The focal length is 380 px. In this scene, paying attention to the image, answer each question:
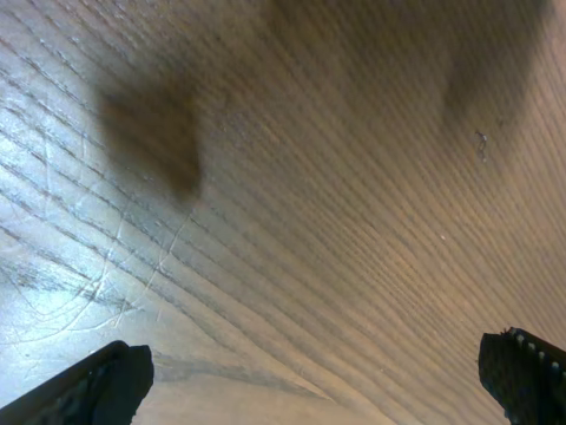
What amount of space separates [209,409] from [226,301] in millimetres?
58

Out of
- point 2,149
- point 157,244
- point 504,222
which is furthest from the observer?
point 504,222

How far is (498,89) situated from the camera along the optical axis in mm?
146

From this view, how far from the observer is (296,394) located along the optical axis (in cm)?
18.5

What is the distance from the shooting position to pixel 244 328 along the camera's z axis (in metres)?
0.160

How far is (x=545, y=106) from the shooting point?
15.6cm

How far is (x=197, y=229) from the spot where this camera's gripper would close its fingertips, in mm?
61

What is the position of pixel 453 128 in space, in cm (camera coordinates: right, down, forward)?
(6.8, -3.3, 14.8)

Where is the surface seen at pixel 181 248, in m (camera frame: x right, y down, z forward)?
(-0.036, 0.013, 0.137)

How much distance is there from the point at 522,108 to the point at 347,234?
9.1 centimetres

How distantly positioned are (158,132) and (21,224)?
1.95 inches

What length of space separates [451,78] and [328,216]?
0.226 feet

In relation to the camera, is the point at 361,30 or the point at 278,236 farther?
the point at 278,236

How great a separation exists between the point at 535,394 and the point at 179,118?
0.114m

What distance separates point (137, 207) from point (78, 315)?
46 mm

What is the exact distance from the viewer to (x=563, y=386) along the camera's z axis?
0.063m

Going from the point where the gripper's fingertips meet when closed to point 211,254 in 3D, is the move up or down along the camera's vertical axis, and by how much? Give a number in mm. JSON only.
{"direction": "up", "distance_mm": 19}

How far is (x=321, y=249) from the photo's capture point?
154 mm

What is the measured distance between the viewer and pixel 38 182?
116 millimetres

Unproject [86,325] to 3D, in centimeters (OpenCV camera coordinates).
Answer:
(-6.9, 4.0, 13.9)

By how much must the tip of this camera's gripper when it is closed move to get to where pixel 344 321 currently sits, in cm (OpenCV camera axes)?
(2.3, 1.6, 7.9)

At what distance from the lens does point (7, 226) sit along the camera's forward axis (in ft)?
0.389

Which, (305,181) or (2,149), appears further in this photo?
(305,181)

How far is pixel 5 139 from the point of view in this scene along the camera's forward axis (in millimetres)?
109

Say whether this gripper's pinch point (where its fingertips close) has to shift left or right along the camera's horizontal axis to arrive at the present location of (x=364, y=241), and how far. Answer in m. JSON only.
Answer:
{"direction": "right", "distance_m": 0.029}

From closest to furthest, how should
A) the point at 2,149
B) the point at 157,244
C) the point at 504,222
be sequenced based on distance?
the point at 2,149, the point at 157,244, the point at 504,222

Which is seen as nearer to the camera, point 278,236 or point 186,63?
point 186,63
